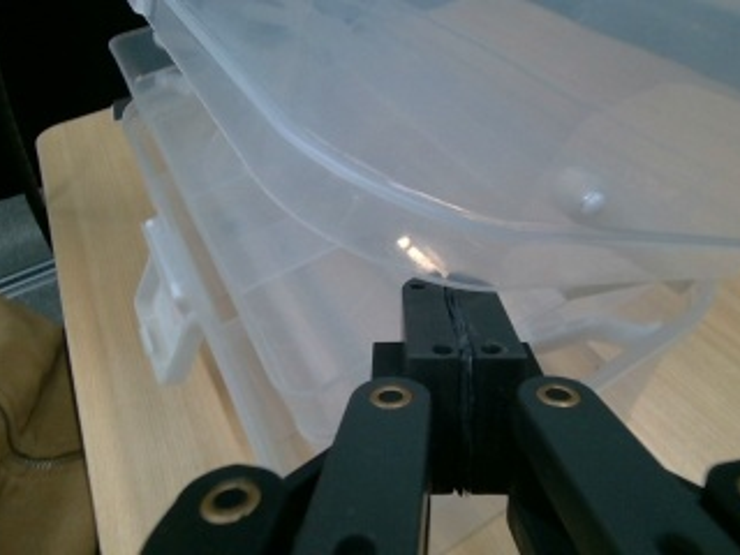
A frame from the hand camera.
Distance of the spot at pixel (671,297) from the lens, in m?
0.301 meters

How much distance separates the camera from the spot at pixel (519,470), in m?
0.073 meters

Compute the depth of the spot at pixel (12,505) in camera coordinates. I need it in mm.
281 millimeters

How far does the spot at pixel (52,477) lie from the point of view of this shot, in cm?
29.5 centimeters

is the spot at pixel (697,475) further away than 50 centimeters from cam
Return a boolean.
False

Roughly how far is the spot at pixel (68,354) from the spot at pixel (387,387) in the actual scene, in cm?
34.9 centimeters

